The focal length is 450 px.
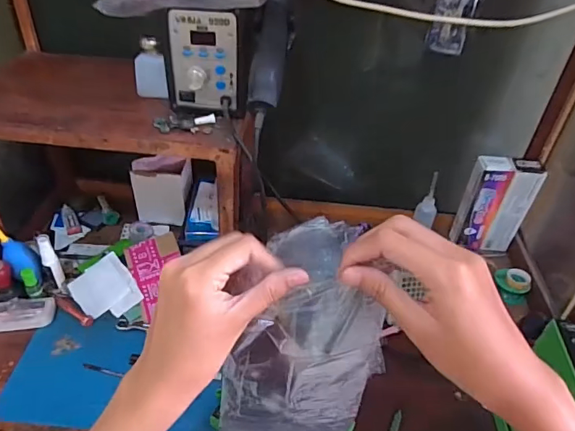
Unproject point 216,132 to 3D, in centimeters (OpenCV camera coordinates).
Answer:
(-8.9, -10.2, 55.4)

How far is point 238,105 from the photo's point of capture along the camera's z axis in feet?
1.870

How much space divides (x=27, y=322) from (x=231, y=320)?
1.697ft

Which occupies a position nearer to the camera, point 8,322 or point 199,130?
point 199,130

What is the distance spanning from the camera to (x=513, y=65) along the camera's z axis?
0.792 m

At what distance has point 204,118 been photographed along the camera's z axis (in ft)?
1.844

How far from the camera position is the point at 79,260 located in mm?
754

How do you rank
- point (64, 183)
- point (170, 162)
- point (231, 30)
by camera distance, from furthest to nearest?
point (64, 183) > point (170, 162) > point (231, 30)

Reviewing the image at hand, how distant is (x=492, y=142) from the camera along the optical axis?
84.8cm

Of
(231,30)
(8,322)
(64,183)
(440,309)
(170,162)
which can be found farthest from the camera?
(64,183)

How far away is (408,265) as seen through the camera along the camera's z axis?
0.260 m

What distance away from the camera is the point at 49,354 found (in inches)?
24.15

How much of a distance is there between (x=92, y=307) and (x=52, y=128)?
0.943 ft

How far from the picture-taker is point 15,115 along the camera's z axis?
540 mm

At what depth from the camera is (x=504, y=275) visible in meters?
0.762

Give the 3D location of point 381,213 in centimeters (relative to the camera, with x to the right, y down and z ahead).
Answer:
(16.9, -0.3, 84.8)

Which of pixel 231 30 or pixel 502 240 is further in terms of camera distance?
pixel 502 240

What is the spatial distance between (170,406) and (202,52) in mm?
412

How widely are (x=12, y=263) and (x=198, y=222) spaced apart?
29.4 cm

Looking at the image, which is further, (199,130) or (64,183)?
(64,183)

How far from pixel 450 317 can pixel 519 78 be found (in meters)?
0.670

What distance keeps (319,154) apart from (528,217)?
1.407 ft

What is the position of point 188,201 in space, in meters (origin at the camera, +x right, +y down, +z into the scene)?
(-0.183, -0.026, 0.820)
